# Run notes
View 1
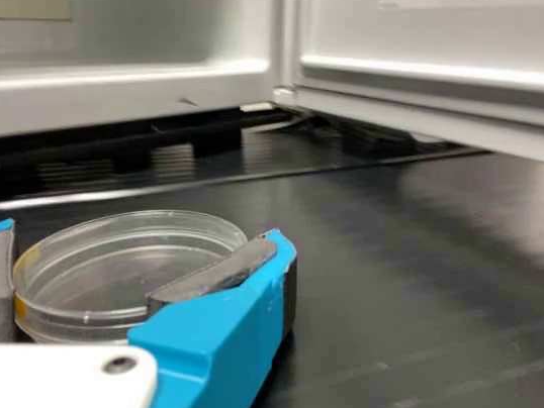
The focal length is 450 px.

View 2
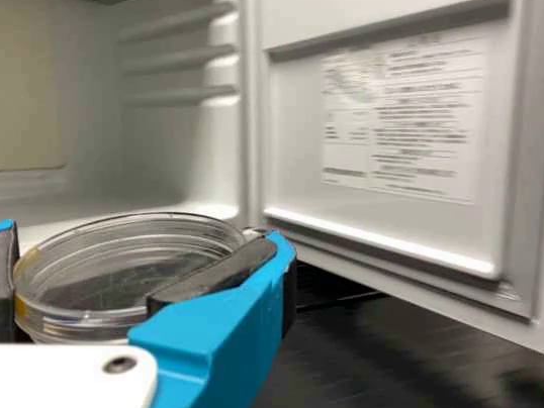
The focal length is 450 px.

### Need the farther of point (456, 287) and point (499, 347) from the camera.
point (499, 347)

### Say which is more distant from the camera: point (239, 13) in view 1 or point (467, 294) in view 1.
point (239, 13) in view 1

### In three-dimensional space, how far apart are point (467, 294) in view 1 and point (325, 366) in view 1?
8.6 centimetres

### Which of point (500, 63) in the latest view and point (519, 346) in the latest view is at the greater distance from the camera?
point (519, 346) in the latest view

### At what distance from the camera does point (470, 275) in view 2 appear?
31.4 centimetres

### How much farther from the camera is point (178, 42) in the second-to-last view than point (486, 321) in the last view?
25.4 centimetres

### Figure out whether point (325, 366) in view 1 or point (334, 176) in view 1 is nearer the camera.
point (325, 366) in view 1

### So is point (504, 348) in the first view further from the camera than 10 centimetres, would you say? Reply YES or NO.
YES

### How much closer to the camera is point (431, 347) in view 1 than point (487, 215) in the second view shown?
12.1 centimetres

